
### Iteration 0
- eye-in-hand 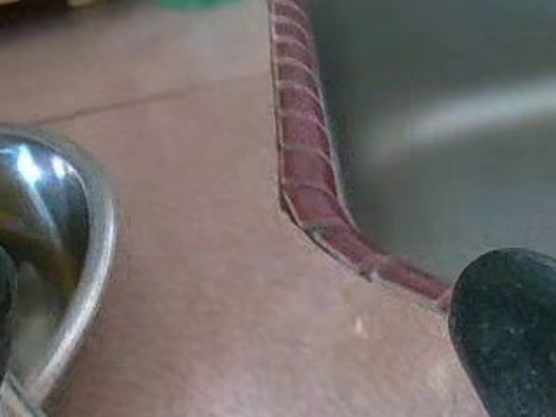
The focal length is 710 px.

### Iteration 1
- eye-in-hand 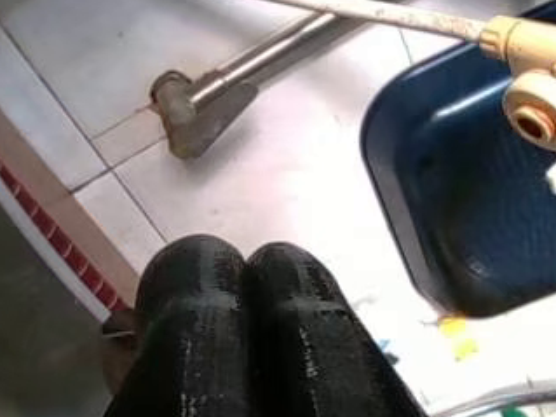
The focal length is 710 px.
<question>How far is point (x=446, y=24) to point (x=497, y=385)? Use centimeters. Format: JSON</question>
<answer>{"estimate_cm": 51.6}</answer>
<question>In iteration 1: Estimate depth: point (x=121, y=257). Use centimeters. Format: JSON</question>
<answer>{"estimate_cm": 56.9}</answer>
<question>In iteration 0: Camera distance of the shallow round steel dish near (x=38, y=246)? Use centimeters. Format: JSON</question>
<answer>{"estimate_cm": 18.4}</answer>
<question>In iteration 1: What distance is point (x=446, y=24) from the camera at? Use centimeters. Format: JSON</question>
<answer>{"estimate_cm": 38.9}</answer>
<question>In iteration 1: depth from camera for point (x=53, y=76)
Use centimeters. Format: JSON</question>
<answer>{"estimate_cm": 47.6}</answer>
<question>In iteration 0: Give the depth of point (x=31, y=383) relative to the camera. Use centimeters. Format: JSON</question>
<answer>{"estimate_cm": 12.5}</answer>
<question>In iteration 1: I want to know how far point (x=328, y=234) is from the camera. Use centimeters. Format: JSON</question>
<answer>{"estimate_cm": 63.4}</answer>
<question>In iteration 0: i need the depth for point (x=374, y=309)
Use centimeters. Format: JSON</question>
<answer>{"estimate_cm": 15.8}</answer>
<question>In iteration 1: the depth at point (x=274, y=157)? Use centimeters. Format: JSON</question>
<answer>{"estimate_cm": 56.9}</answer>
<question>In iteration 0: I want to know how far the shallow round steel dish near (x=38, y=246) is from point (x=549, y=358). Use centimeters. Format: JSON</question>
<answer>{"estimate_cm": 14.0}</answer>
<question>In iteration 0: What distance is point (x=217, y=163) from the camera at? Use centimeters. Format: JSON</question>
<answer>{"estimate_cm": 21.8}</answer>
